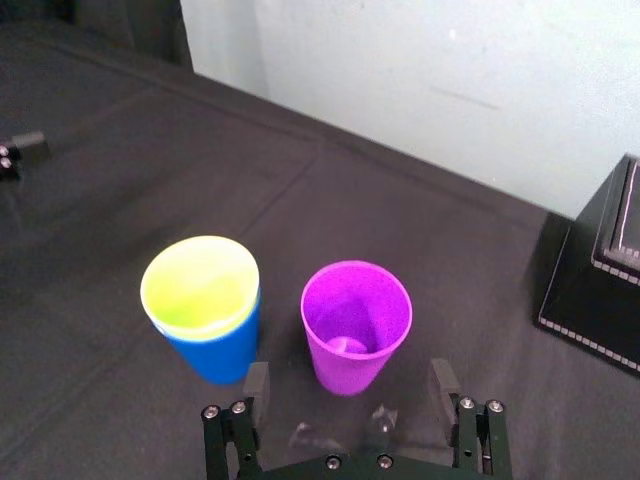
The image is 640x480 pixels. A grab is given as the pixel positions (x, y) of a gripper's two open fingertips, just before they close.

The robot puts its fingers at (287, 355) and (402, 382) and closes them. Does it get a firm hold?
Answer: Yes

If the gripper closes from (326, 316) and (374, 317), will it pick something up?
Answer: No

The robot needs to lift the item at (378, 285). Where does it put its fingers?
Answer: [[286, 313], [419, 344]]

